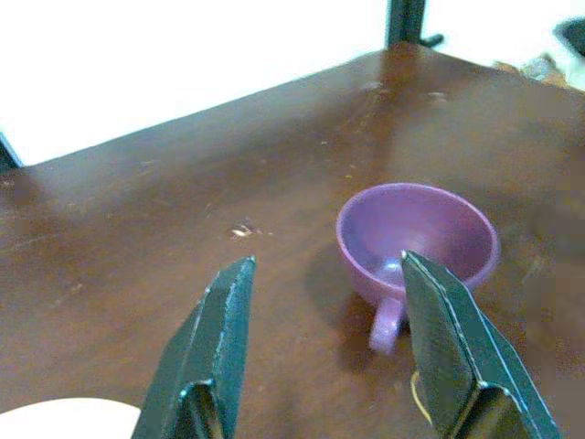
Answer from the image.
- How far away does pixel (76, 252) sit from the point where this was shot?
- Pixel (76, 252) sits about 35.4 centimetres away.
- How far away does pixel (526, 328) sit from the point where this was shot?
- Pixel (526, 328) sits about 26.3 centimetres away.
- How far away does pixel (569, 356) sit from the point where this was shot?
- Pixel (569, 356) sits about 24.7 centimetres away.
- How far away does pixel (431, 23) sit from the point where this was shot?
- Pixel (431, 23) sits about 88.1 centimetres away.
